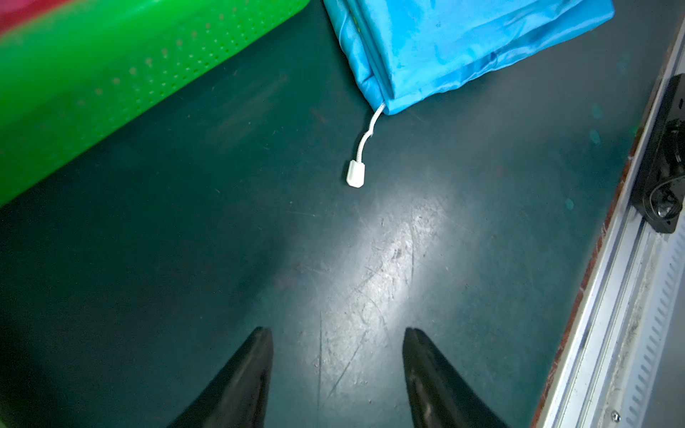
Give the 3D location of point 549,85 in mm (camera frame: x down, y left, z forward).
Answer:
(-120, -217, 248)

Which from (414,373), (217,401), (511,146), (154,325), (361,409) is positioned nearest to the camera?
(217,401)

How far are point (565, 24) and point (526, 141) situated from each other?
0.087 metres

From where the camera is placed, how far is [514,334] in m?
0.217

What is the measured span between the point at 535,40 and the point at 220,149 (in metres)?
0.255

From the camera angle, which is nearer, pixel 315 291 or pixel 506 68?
pixel 315 291

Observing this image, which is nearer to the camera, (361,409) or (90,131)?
(90,131)

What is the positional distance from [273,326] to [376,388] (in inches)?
3.52

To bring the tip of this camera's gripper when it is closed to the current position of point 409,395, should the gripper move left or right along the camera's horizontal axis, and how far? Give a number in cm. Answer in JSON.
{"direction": "right", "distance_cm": 2.6}

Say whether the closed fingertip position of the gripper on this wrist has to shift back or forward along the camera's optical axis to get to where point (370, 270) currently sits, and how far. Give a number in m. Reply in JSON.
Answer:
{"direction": "forward", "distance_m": 0.085}

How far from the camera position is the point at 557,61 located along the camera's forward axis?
25.4cm

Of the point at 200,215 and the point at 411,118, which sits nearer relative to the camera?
the point at 200,215

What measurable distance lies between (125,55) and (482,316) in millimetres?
278

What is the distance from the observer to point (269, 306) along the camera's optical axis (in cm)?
15.8

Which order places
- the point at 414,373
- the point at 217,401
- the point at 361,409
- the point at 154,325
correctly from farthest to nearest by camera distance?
the point at 361,409 → the point at 154,325 → the point at 414,373 → the point at 217,401

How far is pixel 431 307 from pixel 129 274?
0.207 m

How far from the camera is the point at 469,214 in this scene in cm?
21.0

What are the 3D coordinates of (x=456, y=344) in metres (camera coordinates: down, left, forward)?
(0.105, -0.097, 0.198)

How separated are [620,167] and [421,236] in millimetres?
280

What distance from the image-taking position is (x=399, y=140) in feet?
0.634

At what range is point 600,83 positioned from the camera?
274 mm

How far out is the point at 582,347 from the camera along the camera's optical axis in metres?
0.242

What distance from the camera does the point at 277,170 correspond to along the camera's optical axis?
164mm

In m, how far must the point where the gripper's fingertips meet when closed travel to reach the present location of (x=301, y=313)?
0.075

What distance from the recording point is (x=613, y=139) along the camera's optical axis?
275mm

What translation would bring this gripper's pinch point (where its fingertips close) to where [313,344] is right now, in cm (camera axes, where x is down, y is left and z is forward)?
(3.7, 1.8, 6.9)

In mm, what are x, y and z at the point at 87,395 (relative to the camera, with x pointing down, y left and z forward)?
(94, 137, 129)
